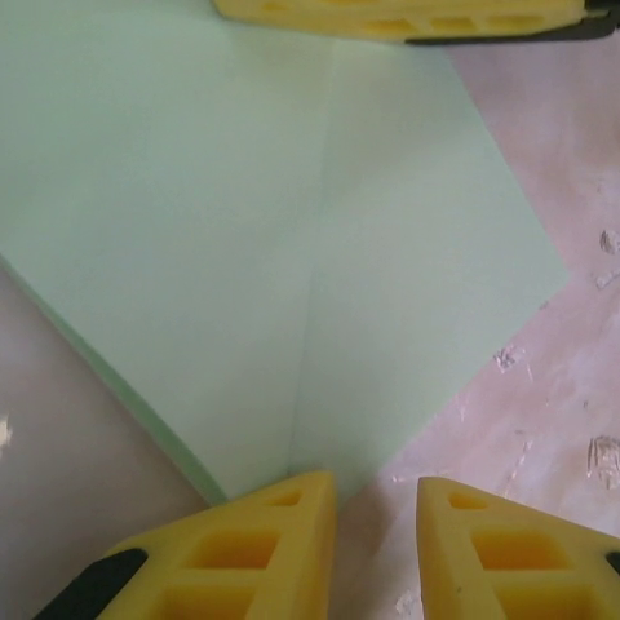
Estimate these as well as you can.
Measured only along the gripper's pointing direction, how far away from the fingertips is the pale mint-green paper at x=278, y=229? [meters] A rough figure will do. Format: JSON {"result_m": 0.02}
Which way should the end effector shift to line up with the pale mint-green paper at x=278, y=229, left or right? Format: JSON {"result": "left"}
